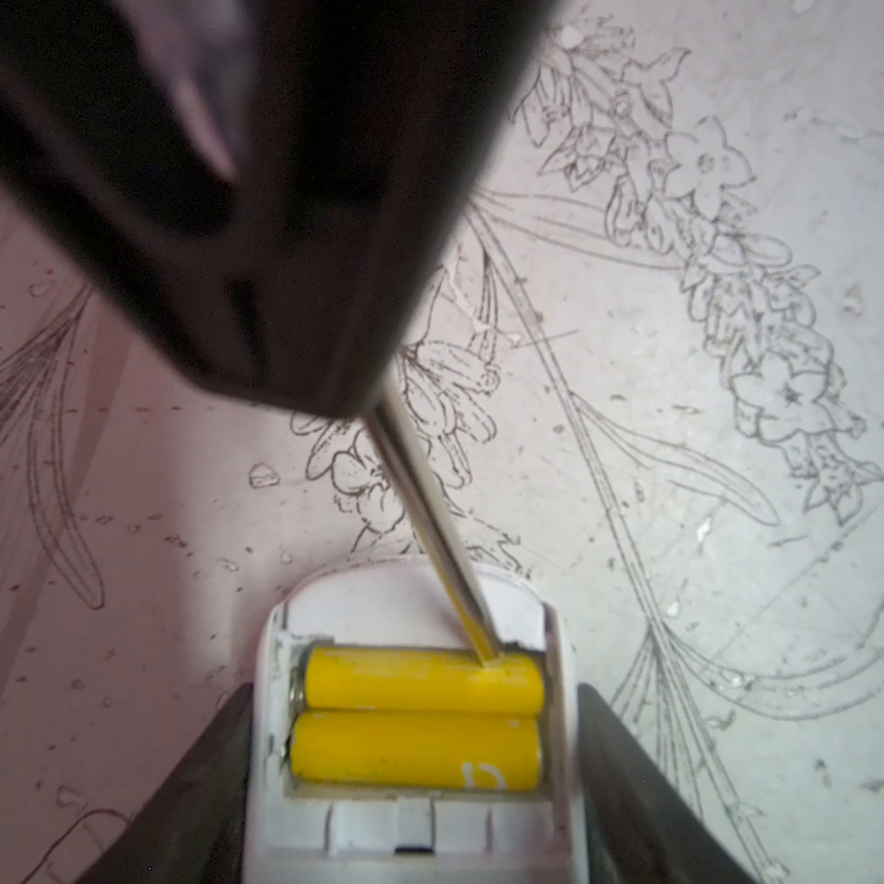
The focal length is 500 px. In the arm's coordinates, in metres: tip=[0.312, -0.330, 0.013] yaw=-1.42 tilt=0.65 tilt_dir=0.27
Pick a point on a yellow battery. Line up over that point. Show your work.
Yellow battery: at (423, 750)
Where the gripper would land: (409, 719)
Error right in the picture ≈ 0.003 m
Error up in the picture ≈ 0.000 m
Picture right, in the arm's axes = (cos(yaw), sin(yaw)) = (cos(-1.42), sin(-1.42)) = (0.150, -0.989)
Picture up, in the arm's axes = (-sin(yaw), cos(yaw)) = (0.989, 0.150)
Move = error right × picture right + error up × picture up = 0.003 × (0.150, -0.989) + 0.000 × (0.989, 0.150) = (0.000, -0.003) m
New position = tip + move = (0.312, -0.330) + (0.000, -0.003) = (0.312, -0.333) m
Distance to move = √(0.000² + (-0.003)²) = 0.003 m
Lined up to begin with (within 0.02 m)? 0.003 < 0.02, so yes
